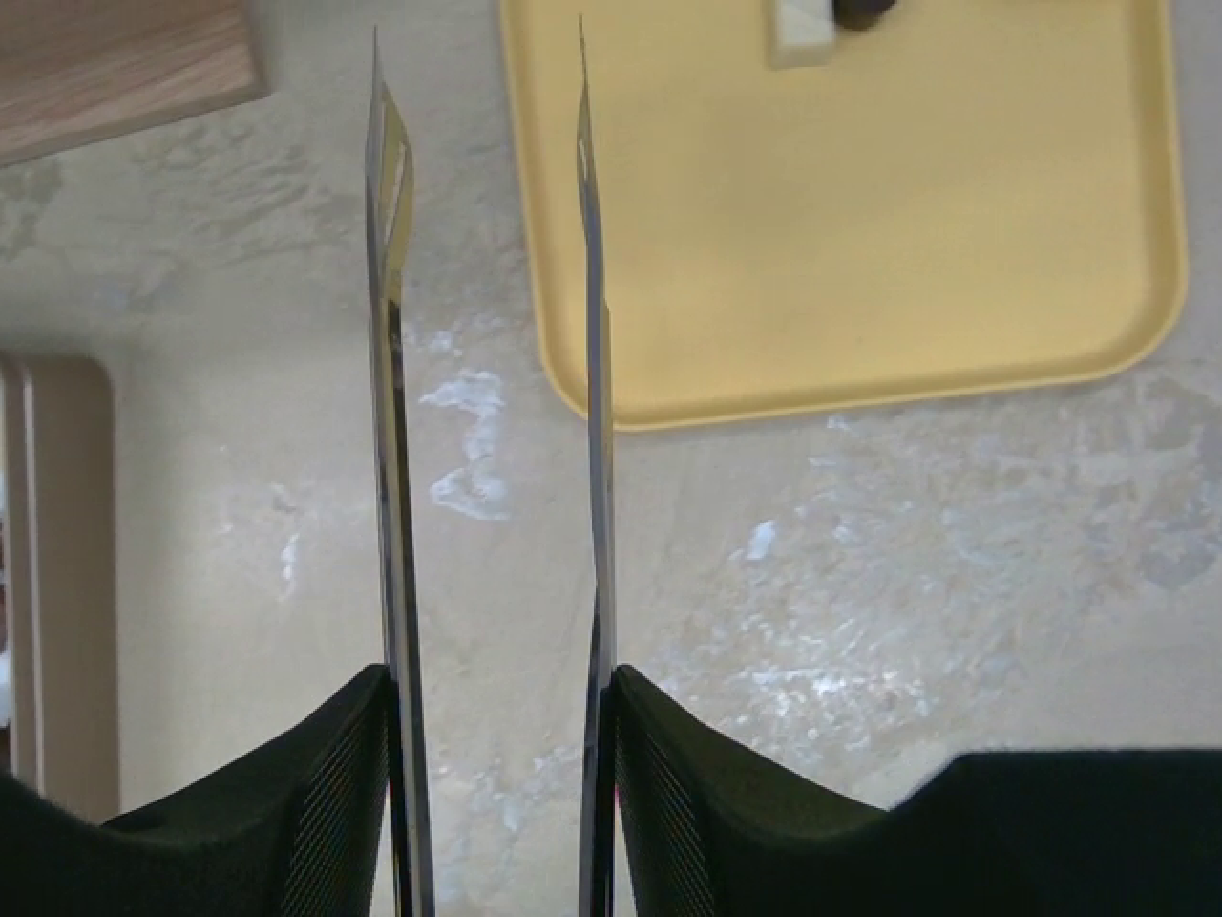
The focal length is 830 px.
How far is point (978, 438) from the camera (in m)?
0.30
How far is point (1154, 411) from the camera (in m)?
0.29
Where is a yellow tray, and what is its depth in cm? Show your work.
Location: (875, 249)
Edges: (524, 219), (1181, 171)
Span in the image = sqrt((1181 - 524)**2 + (219 - 171)**2) = 659 px
Real span ~ 22.5 cm
Depth = focal length * real span / span in the image = 830 * 22.5 / 659 = 28.3 cm
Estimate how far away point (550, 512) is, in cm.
32.5
